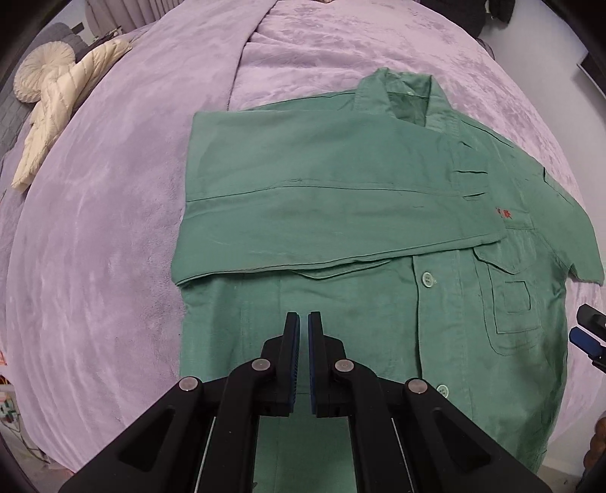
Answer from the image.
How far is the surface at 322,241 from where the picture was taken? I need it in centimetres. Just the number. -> 22.3
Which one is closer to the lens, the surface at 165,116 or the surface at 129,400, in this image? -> surface at 129,400
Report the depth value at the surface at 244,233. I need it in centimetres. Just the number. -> 21.8
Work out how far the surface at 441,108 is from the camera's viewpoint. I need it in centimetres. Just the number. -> 26.8
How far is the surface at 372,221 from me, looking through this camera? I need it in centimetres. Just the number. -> 23.4
